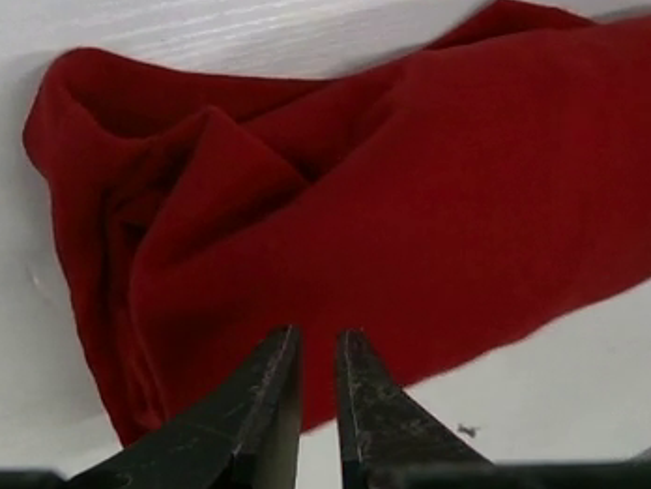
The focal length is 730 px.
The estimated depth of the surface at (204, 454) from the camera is 8.3 cm.
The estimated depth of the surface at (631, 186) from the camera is 22.8 cm.
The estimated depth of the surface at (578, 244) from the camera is 22.0 cm.
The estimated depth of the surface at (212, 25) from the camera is 19.3 cm.
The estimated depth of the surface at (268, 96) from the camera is 20.0 cm.
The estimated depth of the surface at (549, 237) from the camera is 21.2 cm.
